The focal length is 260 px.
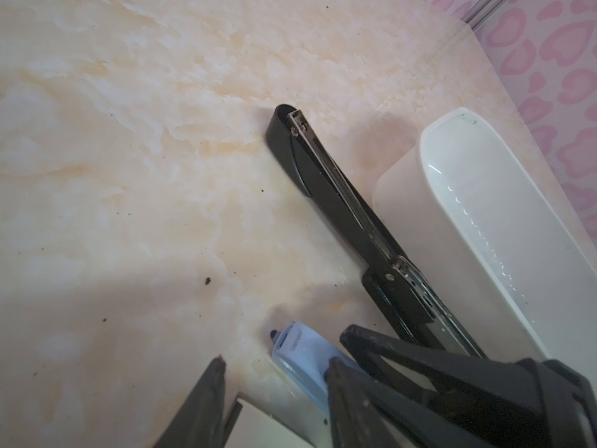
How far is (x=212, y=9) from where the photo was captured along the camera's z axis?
0.762ft

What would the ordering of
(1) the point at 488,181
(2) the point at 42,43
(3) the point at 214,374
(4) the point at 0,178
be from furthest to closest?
(1) the point at 488,181
(2) the point at 42,43
(4) the point at 0,178
(3) the point at 214,374

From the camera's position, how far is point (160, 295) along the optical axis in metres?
0.14

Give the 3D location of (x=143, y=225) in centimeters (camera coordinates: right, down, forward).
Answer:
(-9.0, 0.1, 14.2)

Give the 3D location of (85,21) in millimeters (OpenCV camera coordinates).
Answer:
(-147, -131, 165)

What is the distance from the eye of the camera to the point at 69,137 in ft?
0.45

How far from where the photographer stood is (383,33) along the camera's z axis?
39.9 centimetres

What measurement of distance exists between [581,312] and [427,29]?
47.0cm

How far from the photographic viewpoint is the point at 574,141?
57.5 cm

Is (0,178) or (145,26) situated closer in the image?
(0,178)

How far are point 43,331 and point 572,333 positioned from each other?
420 millimetres

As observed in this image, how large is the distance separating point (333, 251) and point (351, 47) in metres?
0.27

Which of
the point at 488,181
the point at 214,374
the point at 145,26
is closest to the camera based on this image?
the point at 214,374

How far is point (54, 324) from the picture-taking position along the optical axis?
0.11 metres

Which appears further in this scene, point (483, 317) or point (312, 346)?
point (483, 317)

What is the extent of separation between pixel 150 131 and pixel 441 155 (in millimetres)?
292

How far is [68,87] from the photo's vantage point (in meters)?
0.15

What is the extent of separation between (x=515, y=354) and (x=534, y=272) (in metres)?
0.16

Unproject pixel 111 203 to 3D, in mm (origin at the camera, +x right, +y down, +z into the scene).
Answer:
(-106, -11, 138)

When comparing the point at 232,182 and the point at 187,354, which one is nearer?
the point at 187,354

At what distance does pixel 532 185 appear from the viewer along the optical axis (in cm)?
27.6

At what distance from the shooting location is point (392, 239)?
0.20 metres

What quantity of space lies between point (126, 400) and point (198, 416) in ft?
0.26
